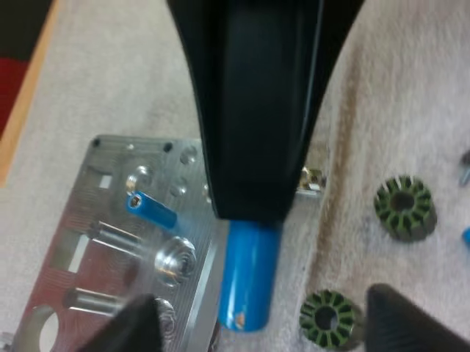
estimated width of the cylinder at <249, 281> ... 16 millimeters
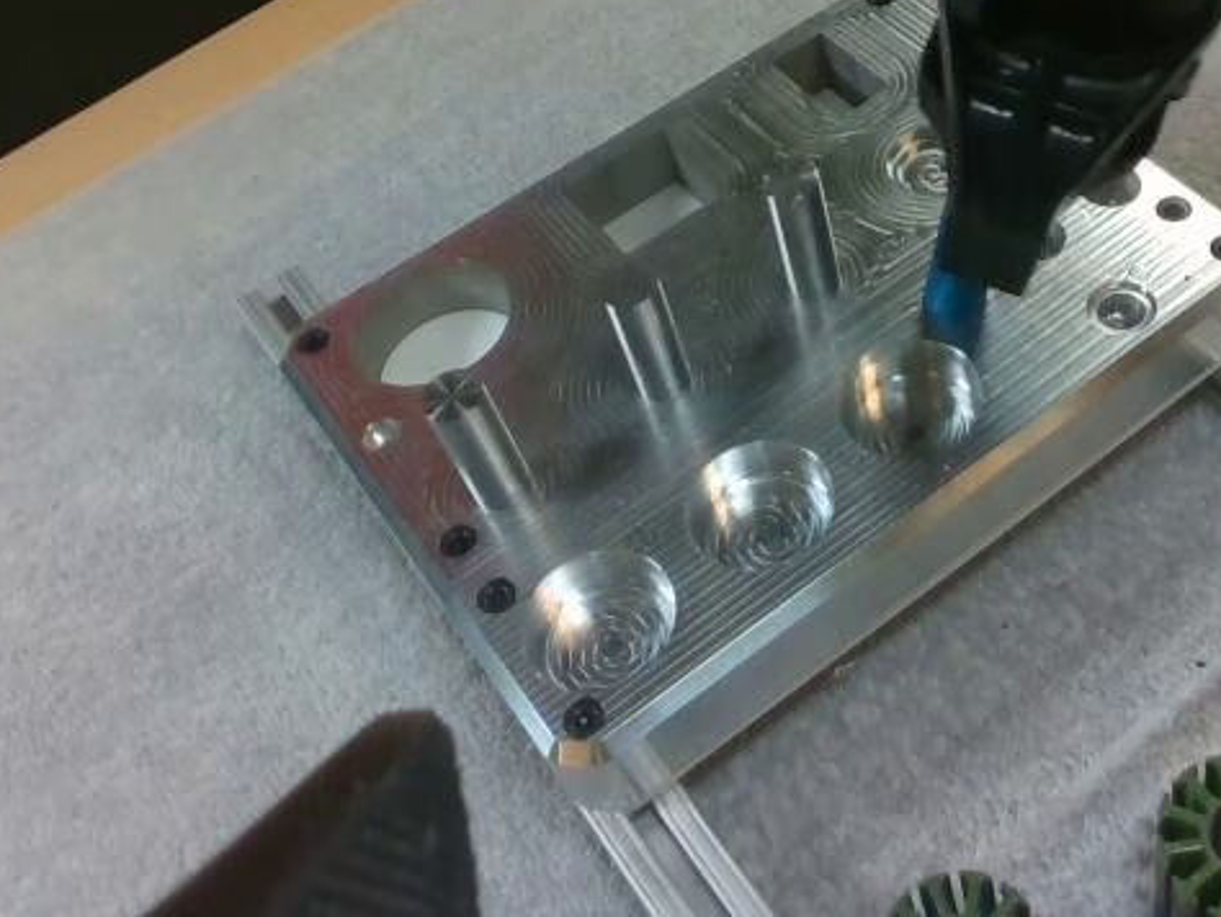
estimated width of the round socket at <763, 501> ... 40 millimeters
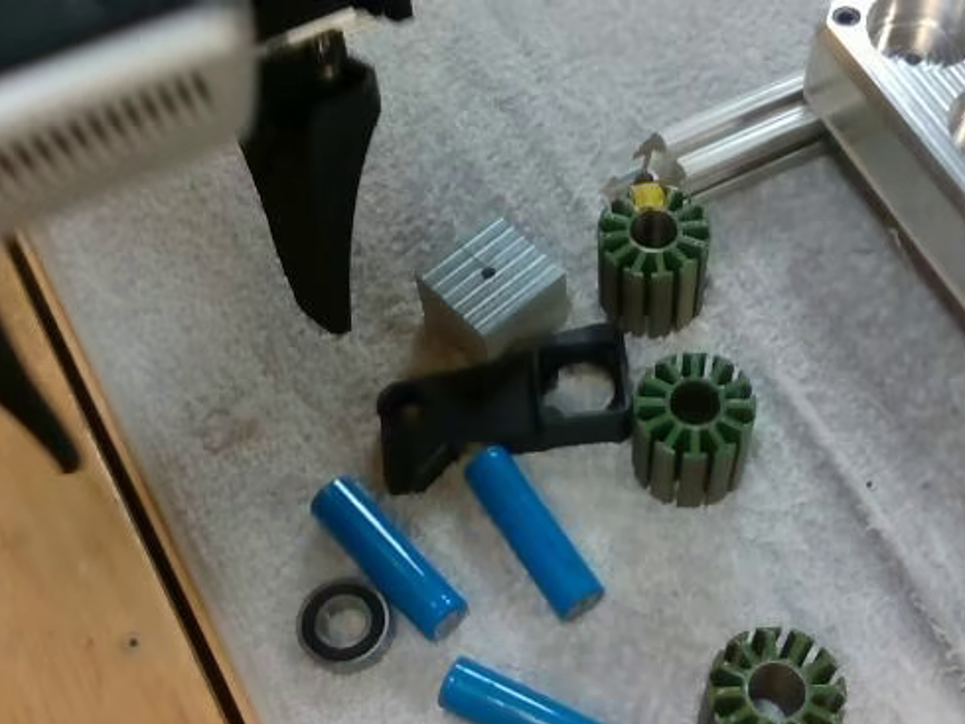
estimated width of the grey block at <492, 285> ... 47 millimeters
